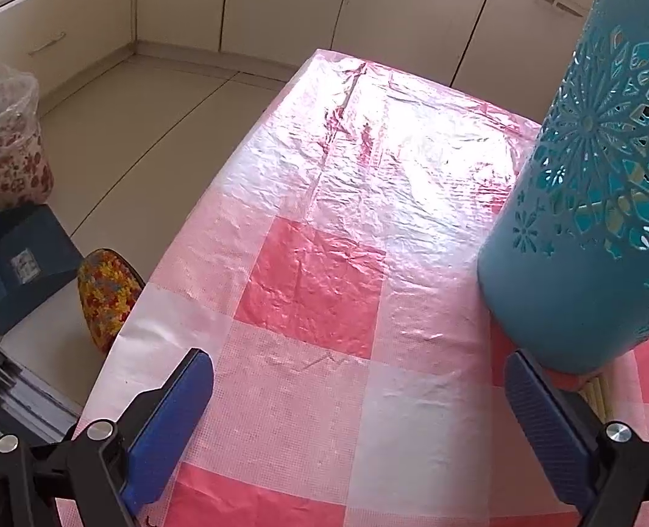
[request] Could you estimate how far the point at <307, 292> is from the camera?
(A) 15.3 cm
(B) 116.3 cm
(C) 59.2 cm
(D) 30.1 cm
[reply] (A) 15.3 cm
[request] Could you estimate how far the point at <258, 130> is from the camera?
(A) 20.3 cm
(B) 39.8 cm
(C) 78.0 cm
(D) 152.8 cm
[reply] (A) 20.3 cm
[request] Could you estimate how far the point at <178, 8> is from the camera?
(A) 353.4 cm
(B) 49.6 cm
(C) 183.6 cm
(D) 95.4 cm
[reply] (D) 95.4 cm
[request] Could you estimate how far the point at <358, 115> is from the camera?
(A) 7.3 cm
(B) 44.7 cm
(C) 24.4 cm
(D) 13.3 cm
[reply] (C) 24.4 cm
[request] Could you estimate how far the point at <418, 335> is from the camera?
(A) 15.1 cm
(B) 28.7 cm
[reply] (A) 15.1 cm
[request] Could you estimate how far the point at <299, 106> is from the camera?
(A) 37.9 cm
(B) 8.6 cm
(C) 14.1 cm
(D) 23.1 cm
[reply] (D) 23.1 cm
